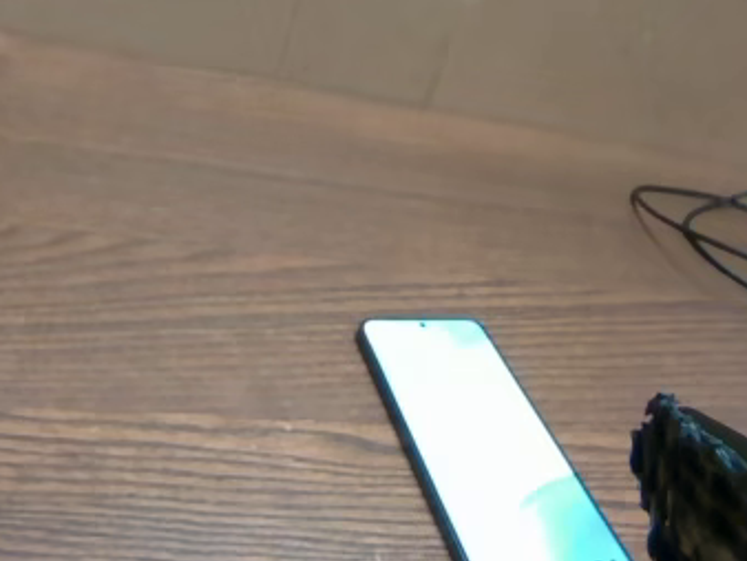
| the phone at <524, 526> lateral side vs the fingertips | Right |
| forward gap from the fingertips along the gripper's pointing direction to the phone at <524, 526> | 5.0in |
